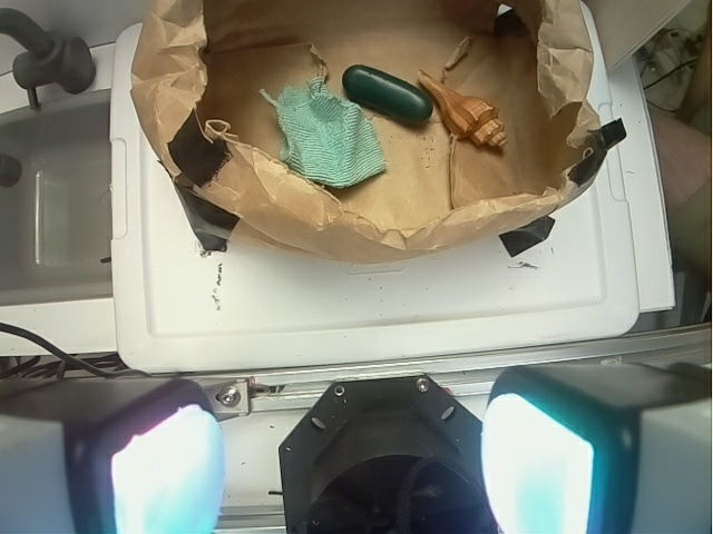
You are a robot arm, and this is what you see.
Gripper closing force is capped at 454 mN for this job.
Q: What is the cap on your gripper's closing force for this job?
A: 454 mN
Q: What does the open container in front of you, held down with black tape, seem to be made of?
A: Crumpled brown paper
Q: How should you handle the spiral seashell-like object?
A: Grip it gently around its wider part, since the thin pointed end could break.
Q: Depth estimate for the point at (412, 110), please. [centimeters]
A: Looks like 27.2 centimetres.
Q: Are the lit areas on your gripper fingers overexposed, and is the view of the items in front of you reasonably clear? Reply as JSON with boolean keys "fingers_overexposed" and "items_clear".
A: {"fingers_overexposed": true, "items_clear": true}
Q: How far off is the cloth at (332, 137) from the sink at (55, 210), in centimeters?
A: Somewhere around 31.4 centimetres.
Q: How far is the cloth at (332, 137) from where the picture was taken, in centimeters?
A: It's about 26.5 centimetres away.
